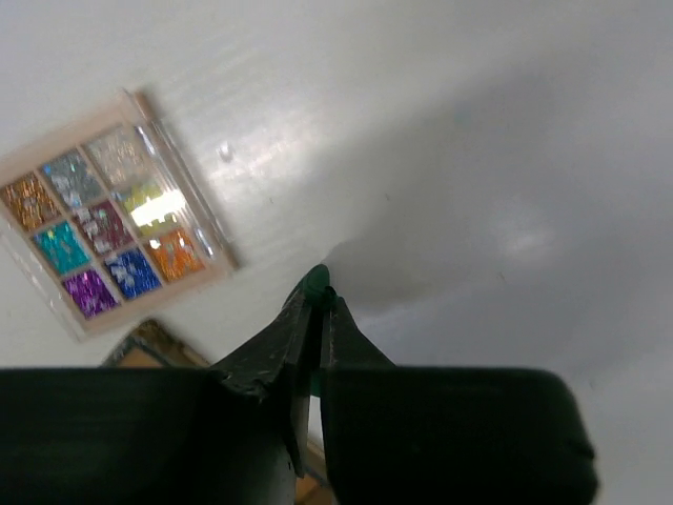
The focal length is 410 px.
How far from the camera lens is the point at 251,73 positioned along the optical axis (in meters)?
0.132

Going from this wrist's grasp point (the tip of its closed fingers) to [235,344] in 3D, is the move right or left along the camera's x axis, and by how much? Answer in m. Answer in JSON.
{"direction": "left", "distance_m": 0.035}

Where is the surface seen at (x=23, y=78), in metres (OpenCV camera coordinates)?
(-0.105, -0.060, 0.137)

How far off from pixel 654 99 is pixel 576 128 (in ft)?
0.078

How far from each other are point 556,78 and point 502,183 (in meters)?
0.035

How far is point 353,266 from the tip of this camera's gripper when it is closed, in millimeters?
18

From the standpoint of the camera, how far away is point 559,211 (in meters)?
0.142

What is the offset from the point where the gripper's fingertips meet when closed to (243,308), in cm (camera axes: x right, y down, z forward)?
(-3.0, 0.4, 1.1)

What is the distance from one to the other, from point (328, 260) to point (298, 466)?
0.074 m

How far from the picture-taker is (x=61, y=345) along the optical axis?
0.560 ft

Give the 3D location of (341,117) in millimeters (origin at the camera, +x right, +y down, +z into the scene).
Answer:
(2, -46, 135)

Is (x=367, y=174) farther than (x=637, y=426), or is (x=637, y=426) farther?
(x=637, y=426)

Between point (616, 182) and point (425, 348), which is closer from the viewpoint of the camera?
point (616, 182)

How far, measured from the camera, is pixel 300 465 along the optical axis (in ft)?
0.325

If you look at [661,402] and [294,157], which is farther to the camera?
[661,402]

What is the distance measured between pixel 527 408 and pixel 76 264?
0.165 meters

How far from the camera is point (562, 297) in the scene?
5.98 inches

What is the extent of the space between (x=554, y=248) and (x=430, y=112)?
6.6 centimetres

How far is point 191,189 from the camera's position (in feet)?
0.471

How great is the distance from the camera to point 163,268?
152 millimetres

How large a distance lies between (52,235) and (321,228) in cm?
9.9

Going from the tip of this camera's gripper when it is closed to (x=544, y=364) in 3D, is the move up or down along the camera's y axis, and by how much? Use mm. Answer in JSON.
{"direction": "down", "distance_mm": 26}

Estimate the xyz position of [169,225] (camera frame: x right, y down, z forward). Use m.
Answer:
(-0.059, -0.011, 0.146)

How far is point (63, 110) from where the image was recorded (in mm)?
138

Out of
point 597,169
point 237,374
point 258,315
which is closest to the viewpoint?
point 237,374

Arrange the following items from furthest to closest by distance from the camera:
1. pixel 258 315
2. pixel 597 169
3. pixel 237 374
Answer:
pixel 258 315 > pixel 597 169 > pixel 237 374

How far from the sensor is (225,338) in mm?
166
